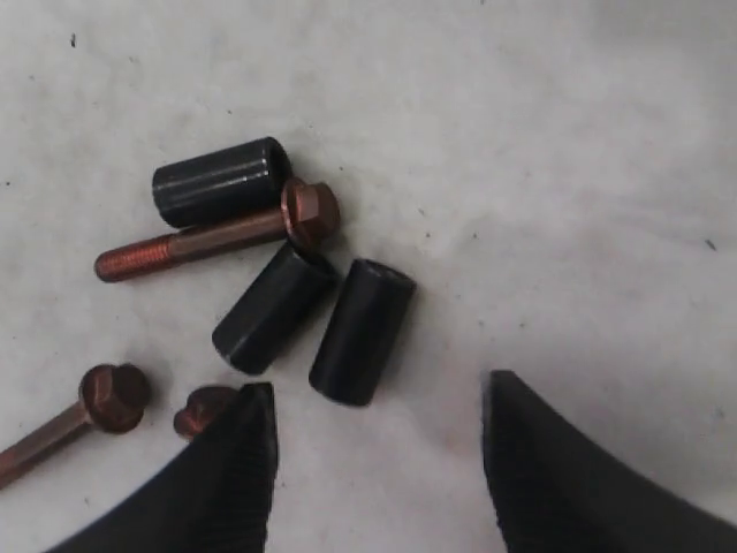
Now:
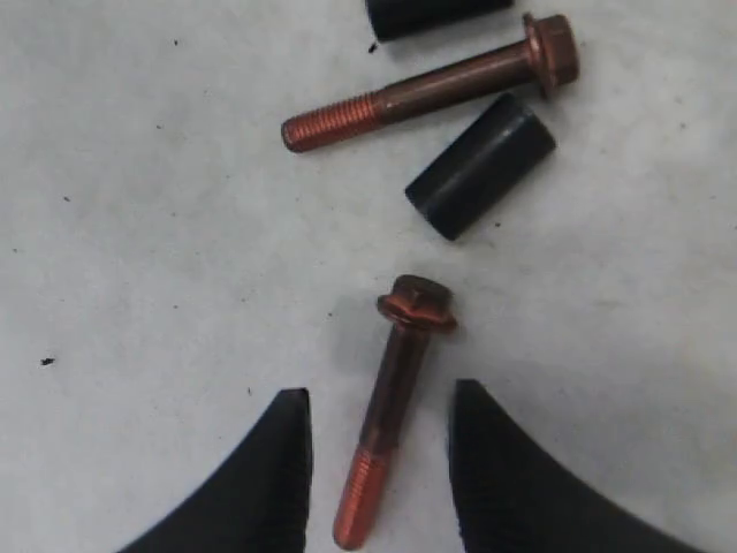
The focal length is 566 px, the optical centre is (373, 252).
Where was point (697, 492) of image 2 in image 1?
out of view
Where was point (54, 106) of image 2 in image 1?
out of view
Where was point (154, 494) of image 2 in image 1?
out of view
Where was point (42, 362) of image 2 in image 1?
out of view
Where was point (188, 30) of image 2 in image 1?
[19, 173]
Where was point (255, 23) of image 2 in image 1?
[73, 165]
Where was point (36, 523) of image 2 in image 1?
out of view
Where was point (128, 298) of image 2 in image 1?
out of view
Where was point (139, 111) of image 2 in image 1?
out of view
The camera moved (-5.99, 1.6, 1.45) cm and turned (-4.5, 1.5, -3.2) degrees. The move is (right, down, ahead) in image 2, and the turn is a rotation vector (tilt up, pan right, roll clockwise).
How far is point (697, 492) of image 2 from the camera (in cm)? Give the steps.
Match in image 1: out of view, so can't triangulate
Depth by eye ≈ 13.9 cm
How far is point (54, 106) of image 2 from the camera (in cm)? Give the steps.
Match in image 1: out of view, so can't triangulate
Depth by eye ≈ 16.1 cm
